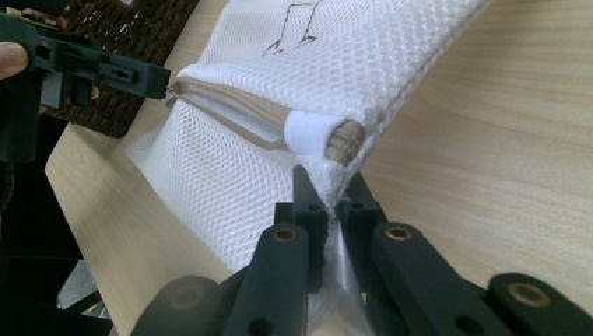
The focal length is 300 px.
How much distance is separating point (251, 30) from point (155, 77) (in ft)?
0.38

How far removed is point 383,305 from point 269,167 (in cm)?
13.1

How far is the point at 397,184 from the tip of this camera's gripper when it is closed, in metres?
0.07

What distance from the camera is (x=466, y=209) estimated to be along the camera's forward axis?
138 millimetres

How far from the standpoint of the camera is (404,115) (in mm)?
170

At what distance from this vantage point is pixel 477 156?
0.468 feet

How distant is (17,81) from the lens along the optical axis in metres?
0.21

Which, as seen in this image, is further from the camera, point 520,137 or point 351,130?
point 520,137

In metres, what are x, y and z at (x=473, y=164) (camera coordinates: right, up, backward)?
(0.084, 0.002, -0.143)

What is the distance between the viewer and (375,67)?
134 mm

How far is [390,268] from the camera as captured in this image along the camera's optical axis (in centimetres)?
6.2

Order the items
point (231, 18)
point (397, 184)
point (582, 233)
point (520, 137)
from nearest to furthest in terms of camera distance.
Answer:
point (582, 233) → point (520, 137) → point (397, 184) → point (231, 18)

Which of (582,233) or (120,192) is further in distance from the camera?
(120,192)

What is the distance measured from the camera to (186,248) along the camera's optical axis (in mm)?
242

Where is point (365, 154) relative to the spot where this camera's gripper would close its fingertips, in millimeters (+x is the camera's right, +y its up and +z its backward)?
(18, 14, -3)

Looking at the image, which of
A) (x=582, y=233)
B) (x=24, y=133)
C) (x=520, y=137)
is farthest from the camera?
(x=24, y=133)

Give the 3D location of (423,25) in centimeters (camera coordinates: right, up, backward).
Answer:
(5.8, 6.5, -13.7)

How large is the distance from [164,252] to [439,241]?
8.51 inches

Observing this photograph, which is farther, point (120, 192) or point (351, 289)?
point (120, 192)

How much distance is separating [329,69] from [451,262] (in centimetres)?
10.8

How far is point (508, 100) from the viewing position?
0.14m

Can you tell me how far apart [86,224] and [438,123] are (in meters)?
0.40

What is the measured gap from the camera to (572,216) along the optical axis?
0.12 m

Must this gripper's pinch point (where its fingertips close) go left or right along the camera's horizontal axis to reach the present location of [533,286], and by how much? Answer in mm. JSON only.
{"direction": "right", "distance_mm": 34}

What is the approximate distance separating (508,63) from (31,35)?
27.7cm

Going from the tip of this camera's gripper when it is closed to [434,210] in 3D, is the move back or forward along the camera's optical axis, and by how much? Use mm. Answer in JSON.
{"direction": "forward", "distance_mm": 34}

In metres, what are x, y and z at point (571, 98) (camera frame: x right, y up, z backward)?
(0.118, 0.030, -0.129)
